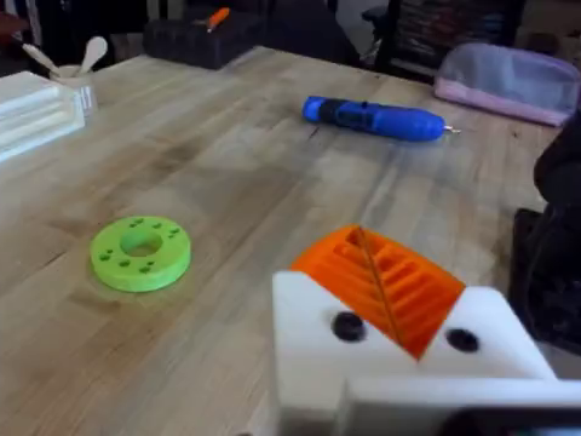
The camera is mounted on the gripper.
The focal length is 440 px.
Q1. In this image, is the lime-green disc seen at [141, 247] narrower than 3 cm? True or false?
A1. false

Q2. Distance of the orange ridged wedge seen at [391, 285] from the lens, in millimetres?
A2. 137 mm

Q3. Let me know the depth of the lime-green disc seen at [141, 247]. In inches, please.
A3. 16.7 in

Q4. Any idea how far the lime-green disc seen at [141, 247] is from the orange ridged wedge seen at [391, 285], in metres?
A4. 0.323 m

